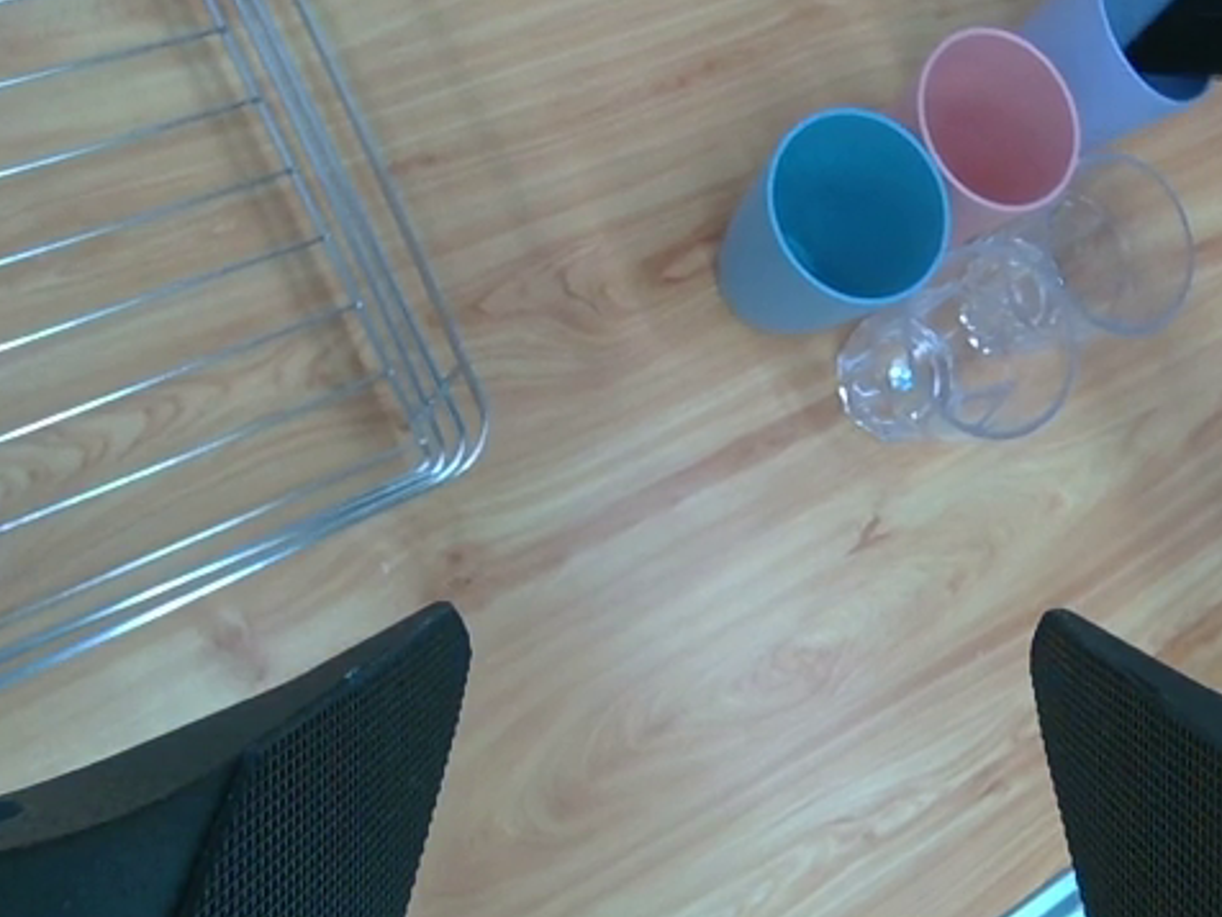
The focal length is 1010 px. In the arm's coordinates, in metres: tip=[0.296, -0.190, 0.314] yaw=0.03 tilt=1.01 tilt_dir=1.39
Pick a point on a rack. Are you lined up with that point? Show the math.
Rack: pixel (147, 304)
Spot straight below the gripper: (527, 613)
Gap right in the picture: about -0.154 m
Gap up in the picture: about 0.120 m
Picture right, in the arm's axes = (cos(yaw), sin(yaw)) = (cos(0.03), sin(0.03)) = (1.000, 0.030)
Picture up, in the arm's axes = (-sin(yaw), cos(yaw)) = (-0.030, 1.000)
Move = gap right * picture right + gap up * picture up = -0.154 * (1.000, 0.030) + 0.120 * (-0.030, 1.000) = (-0.158, 0.115) m
Goal = tip + move = (0.296, -0.190) + (-0.158, 0.115) = (0.138, -0.075) m
Distance to move = sqrt((-0.158)^2 + 0.115^2) = 0.195 m
Lined up (within 0.02 m)? 0.195 >= 0.02, so no
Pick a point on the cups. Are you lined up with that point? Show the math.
Cups: pixel (856, 214)
Spot straight below the gripper: (527, 613)
Gap right in the picture: about 0.128 m
Gap up in the picture: about 0.175 m
Picture right, in the arm's axes = (cos(yaw), sin(yaw)) = (cos(0.03), sin(0.03)) = (1.000, 0.030)
Picture up, in the arm's axes = (-sin(yaw), cos(yaw)) = (-0.030, 1.000)
Move = gap right * picture right + gap up * picture up = 0.128 * (1.000, 0.030) + 0.175 * (-0.030, 1.000) = (0.123, 0.179) m
Goal = tip + move = (0.296, -0.190) + (0.123, 0.179) = (0.419, -0.011) m
Distance to move = sqrt(0.123^2 + 0.179^2) = 0.217 m
Lined up (within 0.02 m)? 0.217 >= 0.02, so no
